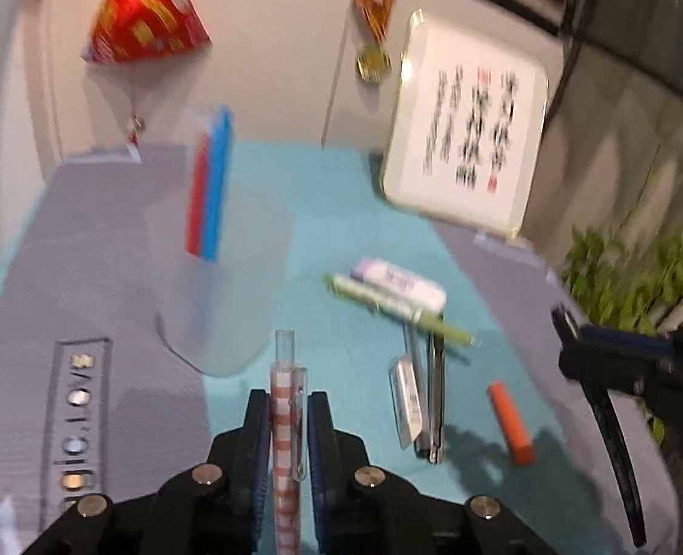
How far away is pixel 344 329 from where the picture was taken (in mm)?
273

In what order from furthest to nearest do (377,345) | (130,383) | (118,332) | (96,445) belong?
1. (377,345)
2. (118,332)
3. (130,383)
4. (96,445)

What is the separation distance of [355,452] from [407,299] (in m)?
0.199

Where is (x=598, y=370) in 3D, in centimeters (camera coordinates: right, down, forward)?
(10.6, 3.4, 12.3)

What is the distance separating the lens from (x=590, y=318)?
607mm

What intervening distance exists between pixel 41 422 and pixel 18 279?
5.49 inches

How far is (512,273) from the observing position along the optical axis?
0.391m

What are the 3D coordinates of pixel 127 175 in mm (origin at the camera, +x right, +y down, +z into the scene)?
(-234, -119, 359)

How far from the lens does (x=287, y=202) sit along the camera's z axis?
1.242 feet

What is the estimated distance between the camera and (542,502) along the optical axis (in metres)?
0.199

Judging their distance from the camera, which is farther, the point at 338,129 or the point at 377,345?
the point at 338,129

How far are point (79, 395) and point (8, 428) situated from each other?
0.054 m

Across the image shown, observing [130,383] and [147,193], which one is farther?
[147,193]

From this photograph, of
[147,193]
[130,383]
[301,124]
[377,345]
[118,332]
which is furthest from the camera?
[301,124]

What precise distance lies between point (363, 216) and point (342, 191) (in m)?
0.049

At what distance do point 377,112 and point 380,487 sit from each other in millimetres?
726

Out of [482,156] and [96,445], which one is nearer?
[96,445]

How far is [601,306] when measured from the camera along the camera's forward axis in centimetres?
60.4

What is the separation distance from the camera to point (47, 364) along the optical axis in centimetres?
18.3

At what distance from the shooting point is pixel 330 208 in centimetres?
38.8

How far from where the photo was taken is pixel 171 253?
0.162 metres

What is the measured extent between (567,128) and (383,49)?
0.553 m

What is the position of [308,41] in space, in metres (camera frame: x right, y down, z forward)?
(-0.043, -0.413, 0.561)
